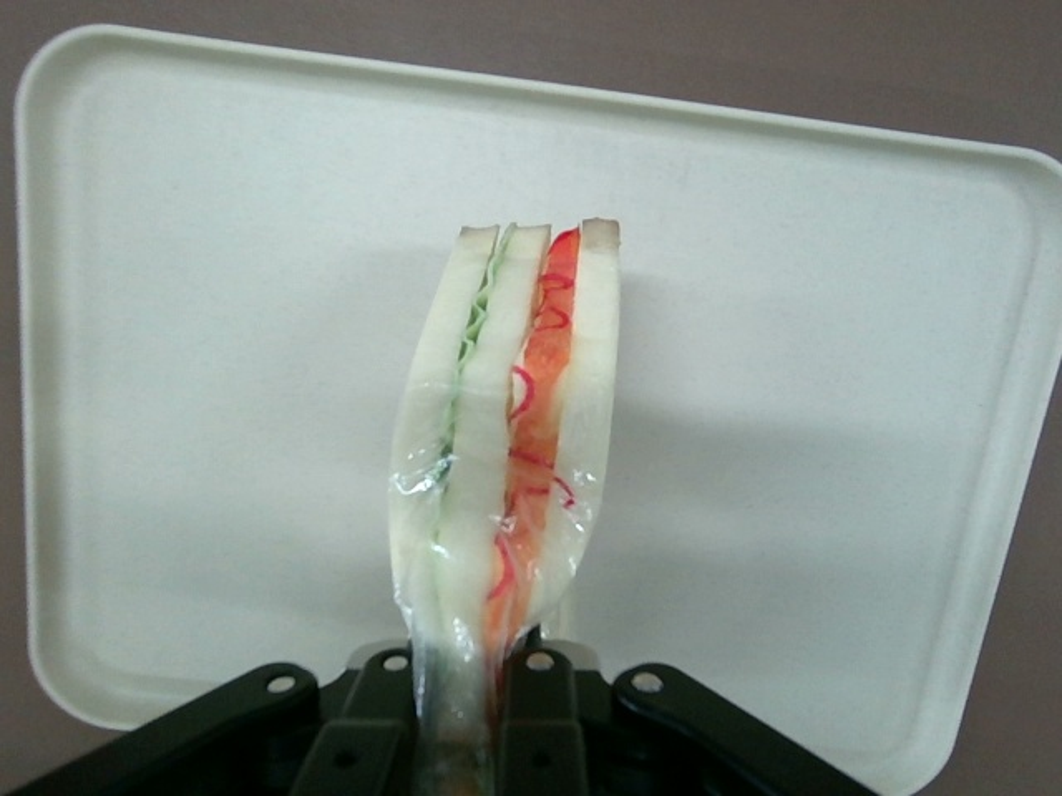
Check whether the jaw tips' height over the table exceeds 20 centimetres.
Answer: no
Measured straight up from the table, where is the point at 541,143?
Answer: 0.0 centimetres
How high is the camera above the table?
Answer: 24.5 centimetres
